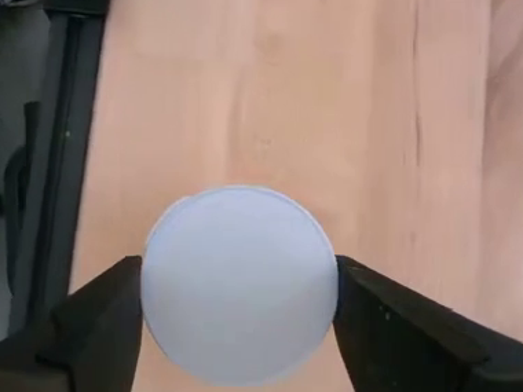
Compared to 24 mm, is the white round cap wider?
yes

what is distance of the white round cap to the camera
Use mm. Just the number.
95

